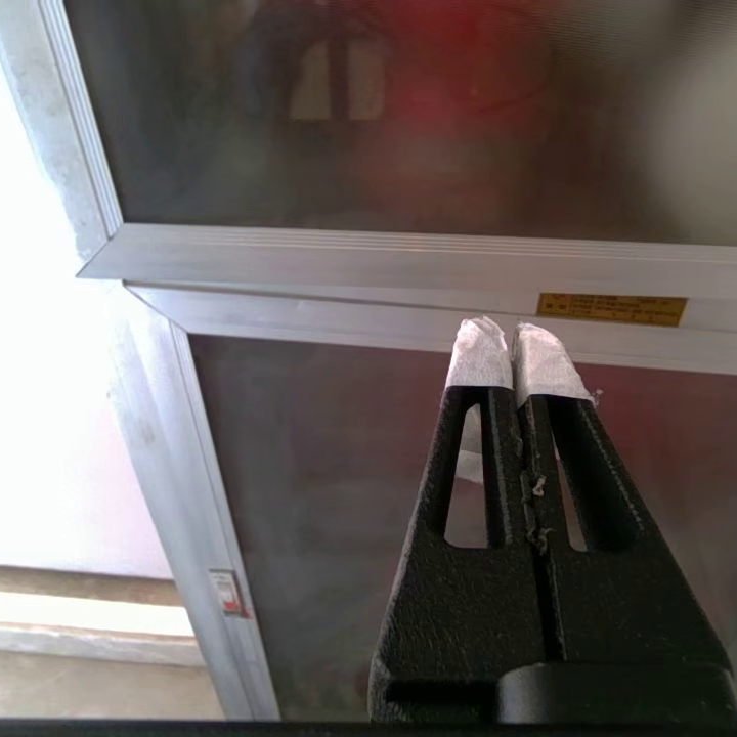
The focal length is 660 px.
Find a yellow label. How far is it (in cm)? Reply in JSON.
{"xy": [610, 308], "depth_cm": 40.2}
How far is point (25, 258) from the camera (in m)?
0.672
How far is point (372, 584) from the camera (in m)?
0.633
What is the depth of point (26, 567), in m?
1.066
